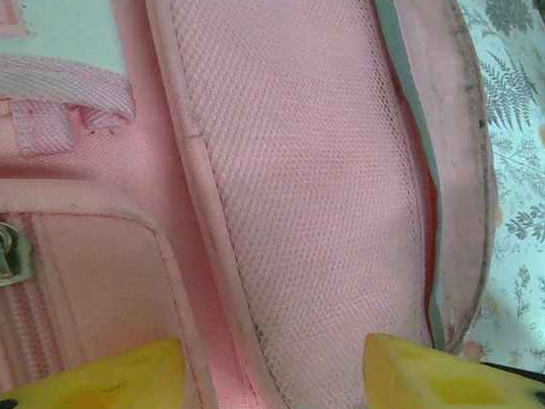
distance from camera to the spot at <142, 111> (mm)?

I'd say 112 millimetres.

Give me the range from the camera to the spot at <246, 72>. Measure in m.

It's 0.122 metres away.

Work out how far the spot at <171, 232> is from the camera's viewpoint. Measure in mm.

Around 110 millimetres.

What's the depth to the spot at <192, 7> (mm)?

The spot at <192, 7> sits about 116 millimetres away.

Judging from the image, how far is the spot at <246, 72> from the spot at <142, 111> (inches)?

Somewhere around 1.4 inches.

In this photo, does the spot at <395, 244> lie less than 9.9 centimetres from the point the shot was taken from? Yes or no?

no

